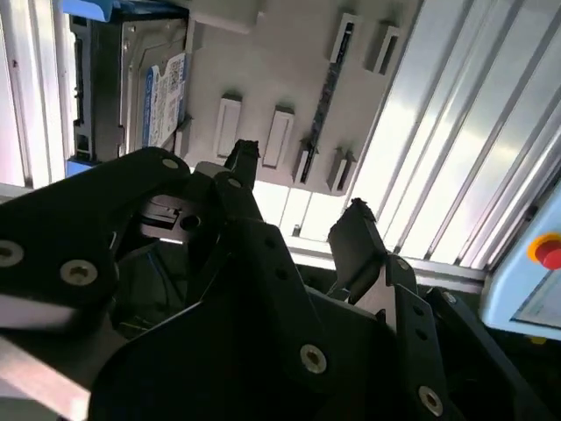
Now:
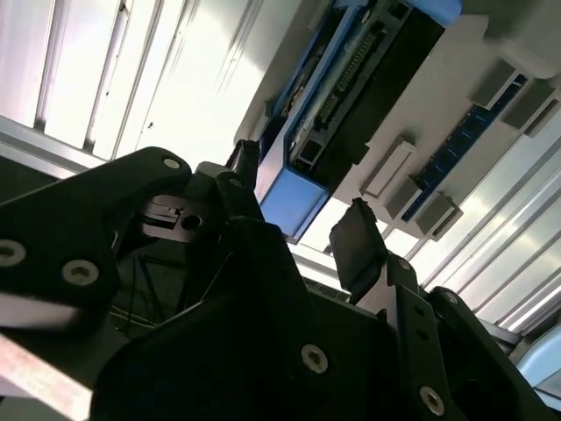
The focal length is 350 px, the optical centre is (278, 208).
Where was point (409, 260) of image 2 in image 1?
hidden
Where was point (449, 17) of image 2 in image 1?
[100, 17]
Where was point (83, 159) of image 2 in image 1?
hidden
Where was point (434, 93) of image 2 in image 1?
[289, 61]
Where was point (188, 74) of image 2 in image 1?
hidden
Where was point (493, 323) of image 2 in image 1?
[453, 262]
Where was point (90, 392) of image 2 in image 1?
on the gripper
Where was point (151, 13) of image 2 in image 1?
[34, 64]
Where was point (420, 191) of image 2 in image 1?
[306, 153]
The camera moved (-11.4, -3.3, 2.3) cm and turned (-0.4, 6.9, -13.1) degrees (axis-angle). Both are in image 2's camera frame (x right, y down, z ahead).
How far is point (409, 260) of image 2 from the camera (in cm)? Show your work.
In image 1: hidden, so can't triangulate
Depth ~ 35.0 cm
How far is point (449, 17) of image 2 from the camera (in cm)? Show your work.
In image 1: (100, 17)
Lens distortion: small
Without the rotation = (100, 17) rotated by (0.4, -6.9, 13.1) degrees = (96, -42)
Shift in x = 96 - 449 = -353 px
Pixels from centre = 96 - 278 = -182 px
Depth = (focal length * move right - pixels from centre * move ahead) / shift = (350 * (-11.4) - (-182) * 2.3) / (-353) = (-3990 - (-418.6)) / (-353) = -3571.4 / (-353) = 10.1 cm
